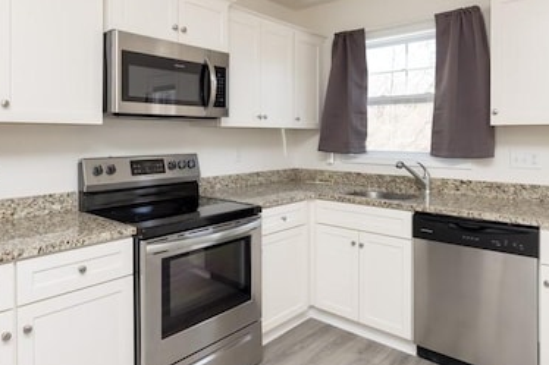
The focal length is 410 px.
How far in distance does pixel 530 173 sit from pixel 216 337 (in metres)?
2.14

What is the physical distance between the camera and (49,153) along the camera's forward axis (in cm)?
217

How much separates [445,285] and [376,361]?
0.64 metres

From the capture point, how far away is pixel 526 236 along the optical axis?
2.13 m

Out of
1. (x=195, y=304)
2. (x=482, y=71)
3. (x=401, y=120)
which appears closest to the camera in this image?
(x=195, y=304)

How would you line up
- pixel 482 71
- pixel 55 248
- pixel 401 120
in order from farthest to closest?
pixel 401 120, pixel 482 71, pixel 55 248

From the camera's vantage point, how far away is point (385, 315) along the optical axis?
2.72m

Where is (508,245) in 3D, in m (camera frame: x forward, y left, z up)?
(2.19, -1.21, -0.31)

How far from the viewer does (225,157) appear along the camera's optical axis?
3167 mm

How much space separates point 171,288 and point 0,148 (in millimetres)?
1077

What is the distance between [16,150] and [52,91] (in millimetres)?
411

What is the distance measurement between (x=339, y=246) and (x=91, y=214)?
1.58 meters

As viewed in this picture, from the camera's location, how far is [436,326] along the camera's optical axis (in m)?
2.50

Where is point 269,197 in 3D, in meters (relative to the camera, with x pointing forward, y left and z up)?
(2.75, 0.04, -0.09)

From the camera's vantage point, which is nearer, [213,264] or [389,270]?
[213,264]

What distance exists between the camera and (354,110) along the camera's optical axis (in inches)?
131

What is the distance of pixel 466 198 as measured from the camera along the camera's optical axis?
2.75 meters

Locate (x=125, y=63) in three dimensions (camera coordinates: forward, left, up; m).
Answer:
(2.05, 0.77, 0.62)

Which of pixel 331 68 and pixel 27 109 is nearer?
pixel 27 109

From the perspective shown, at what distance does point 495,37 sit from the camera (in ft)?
7.87

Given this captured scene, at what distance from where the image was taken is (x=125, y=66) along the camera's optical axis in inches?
80.8

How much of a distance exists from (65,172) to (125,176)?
1.06ft

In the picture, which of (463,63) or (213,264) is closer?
(213,264)
